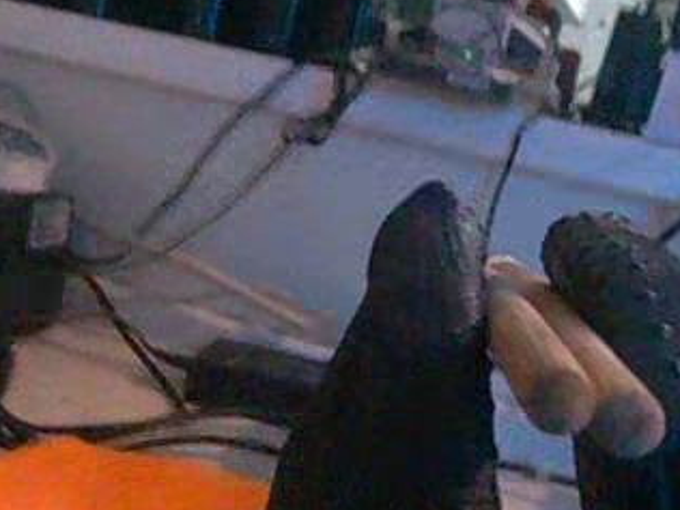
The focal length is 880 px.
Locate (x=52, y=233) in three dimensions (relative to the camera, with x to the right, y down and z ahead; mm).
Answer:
(-202, -17, 650)

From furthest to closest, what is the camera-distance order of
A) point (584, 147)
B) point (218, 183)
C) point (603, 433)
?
point (218, 183), point (584, 147), point (603, 433)

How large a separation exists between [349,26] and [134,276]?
0.247 meters

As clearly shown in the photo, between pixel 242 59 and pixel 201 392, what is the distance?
23.0cm

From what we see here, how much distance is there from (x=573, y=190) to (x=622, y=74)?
0.353 feet

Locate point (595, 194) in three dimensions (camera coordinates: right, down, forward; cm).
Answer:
(16.3, -3.8, 54.6)

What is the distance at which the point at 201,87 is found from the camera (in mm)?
639

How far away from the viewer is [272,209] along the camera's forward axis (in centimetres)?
63.6

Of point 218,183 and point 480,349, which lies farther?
point 218,183

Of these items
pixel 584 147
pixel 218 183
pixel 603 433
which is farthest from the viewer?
pixel 218 183

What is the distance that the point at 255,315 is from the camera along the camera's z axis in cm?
64.9

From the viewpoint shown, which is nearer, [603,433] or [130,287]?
[603,433]

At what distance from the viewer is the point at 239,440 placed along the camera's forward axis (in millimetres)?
547

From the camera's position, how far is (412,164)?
1.947 feet

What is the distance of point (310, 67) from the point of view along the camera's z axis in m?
0.607

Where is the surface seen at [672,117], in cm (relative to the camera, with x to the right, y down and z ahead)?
(22.9, -9.4, 57.6)

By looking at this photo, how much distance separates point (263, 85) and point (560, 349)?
1.872 ft

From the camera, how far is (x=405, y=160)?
1.951ft

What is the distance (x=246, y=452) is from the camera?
53.9 cm

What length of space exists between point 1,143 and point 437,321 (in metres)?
0.670

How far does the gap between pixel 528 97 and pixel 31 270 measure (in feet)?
1.187

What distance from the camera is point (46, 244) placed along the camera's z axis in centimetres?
64.6

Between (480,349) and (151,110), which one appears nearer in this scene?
(480,349)
